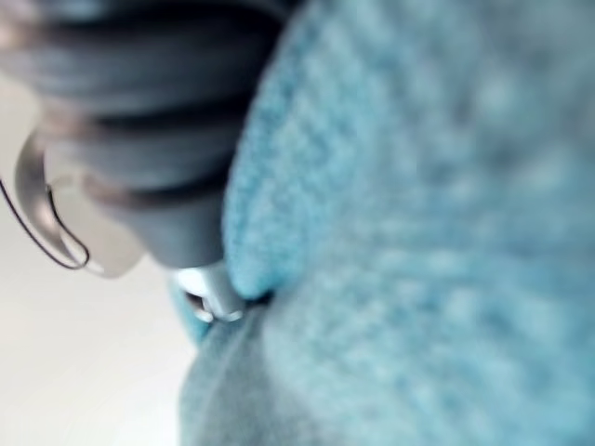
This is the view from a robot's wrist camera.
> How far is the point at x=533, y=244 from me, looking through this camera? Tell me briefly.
The point at x=533, y=244 is at a depth of 0.071 m.
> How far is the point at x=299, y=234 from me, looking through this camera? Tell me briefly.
The point at x=299, y=234 is at a depth of 0.062 m.
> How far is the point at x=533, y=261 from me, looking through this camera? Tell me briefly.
The point at x=533, y=261 is at a depth of 0.071 m.
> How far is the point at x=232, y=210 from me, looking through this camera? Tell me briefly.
The point at x=232, y=210 is at a depth of 0.062 m.
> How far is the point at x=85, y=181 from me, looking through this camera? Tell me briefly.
The point at x=85, y=181 is at a depth of 0.076 m.
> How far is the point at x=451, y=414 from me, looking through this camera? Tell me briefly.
The point at x=451, y=414 is at a depth of 0.061 m.
